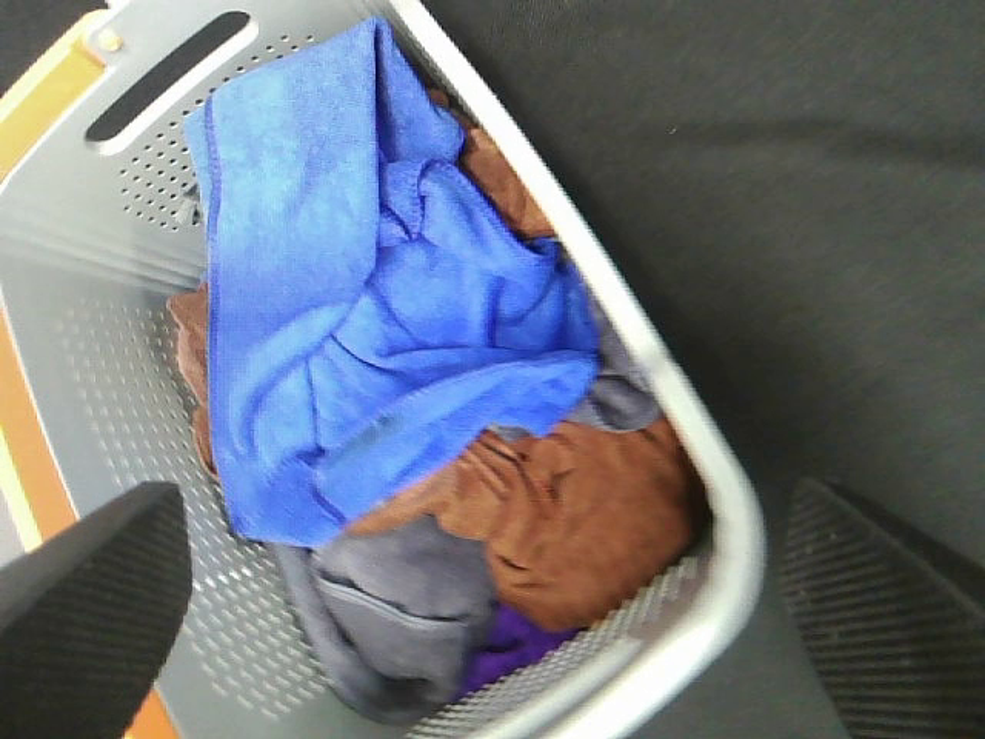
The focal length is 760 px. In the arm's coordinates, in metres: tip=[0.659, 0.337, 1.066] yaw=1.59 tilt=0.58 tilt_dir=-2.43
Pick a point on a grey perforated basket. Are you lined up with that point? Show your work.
Grey perforated basket: at (677, 410)
Where the gripper would land: (702, 435)
Gap right in the image ≈ 0.009 m, after correcting for the viewing angle (in raw pixels, the point is left of the landing spot)
Gap up in the image ≈ 0.017 m
Image right, in the arm's axes = (cos(yaw), sin(yaw)) = (cos(1.59), sin(1.59)) = (-0.019, 1.000)
Image up, in the arm's axes = (-sin(yaw), cos(yaw)) = (-1.000, -0.019)
Move = gap right * image right + gap up * image up = 0.009 * (-0.019, 1.000) + 0.017 * (-1.000, -0.019) = (-0.017, 0.009) m
New position = tip + move = (0.659, 0.337) + (-0.017, 0.009) = (0.642, 0.346) m
Distance to move = sqrt((-0.017)^2 + 0.009^2) = 0.019 m
Lined up (within 0.02 m)? 0.019 < 0.02, so yes
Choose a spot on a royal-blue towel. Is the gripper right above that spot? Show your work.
Royal-blue towel: at (360, 293)
Where the gripper would land: (702, 435)
Gap right in the image ≈ -0.173 m
Gap up in the image ≈ 0.075 m
Image right, in the arm's axes = (cos(yaw), sin(yaw)) = (cos(1.59), sin(1.59)) = (-0.019, 1.000)
Image up, in the arm's axes = (-sin(yaw), cos(yaw)) = (-1.000, -0.019)
Move = gap right * image right + gap up * image up = -0.173 * (-0.019, 1.000) + 0.075 * (-1.000, -0.019) = (-0.072, -0.174) m
New position = tip + move = (0.659, 0.337) + (-0.072, -0.174) = (0.587, 0.163) m
Distance to move = sqrt((-0.072)^2 + (-0.174)^2) = 0.188 m
Lined up (within 0.02 m)? 0.188 >= 0.02, so no
